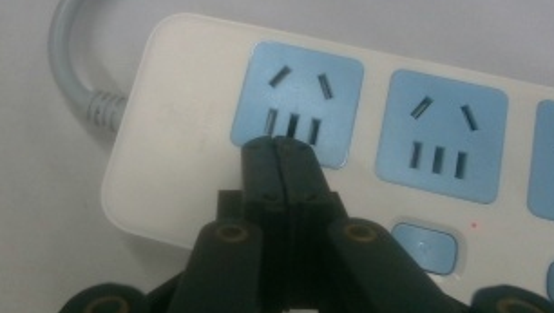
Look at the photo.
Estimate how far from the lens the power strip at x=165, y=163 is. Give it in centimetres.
11.2 centimetres

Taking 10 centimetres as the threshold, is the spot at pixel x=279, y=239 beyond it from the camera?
no

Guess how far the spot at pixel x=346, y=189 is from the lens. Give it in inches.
4.5 inches

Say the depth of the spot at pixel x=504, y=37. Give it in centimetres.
15.7 centimetres

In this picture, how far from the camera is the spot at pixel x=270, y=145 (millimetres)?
108 millimetres

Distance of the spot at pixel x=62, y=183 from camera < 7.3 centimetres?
no

